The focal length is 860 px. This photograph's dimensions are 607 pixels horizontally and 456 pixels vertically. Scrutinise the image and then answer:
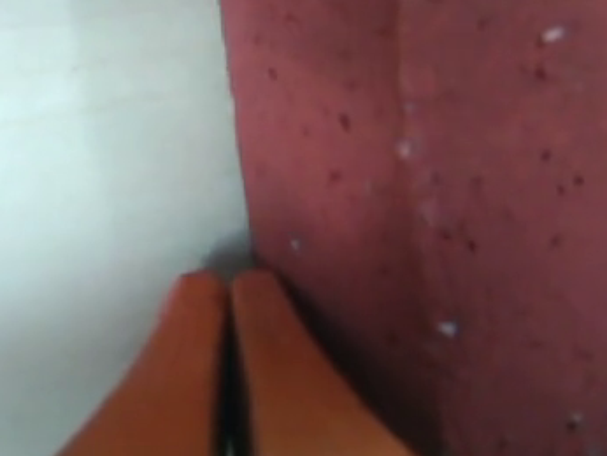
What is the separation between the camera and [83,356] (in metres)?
0.128

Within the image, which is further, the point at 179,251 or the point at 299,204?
the point at 179,251

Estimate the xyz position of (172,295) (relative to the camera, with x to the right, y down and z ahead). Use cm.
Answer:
(-1.6, 0.8, 10.9)

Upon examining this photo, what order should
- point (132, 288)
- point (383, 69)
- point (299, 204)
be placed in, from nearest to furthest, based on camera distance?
point (383, 69) → point (299, 204) → point (132, 288)

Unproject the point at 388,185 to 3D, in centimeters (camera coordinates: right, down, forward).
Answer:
(0.8, -0.4, 8.4)

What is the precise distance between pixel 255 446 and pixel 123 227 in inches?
2.07

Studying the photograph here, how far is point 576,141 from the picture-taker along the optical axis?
3.30 inches

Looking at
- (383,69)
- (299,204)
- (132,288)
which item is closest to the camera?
(383,69)

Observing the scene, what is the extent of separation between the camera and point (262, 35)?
0.107 m

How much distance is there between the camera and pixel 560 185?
0.277 feet

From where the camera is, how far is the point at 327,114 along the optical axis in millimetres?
93

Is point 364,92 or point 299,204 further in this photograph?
point 299,204

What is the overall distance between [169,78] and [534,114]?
5.8 centimetres

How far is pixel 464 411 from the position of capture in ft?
0.288

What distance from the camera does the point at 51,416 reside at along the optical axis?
129 mm

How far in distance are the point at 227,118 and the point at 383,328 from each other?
0.048 meters

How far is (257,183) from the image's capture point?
12.1cm

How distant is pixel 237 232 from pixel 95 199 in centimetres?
2.3

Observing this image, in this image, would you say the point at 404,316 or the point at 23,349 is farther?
the point at 23,349

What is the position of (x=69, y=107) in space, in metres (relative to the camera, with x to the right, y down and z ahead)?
(-0.033, -0.017, 0.117)

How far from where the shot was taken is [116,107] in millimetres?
120

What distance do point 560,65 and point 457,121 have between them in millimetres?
11
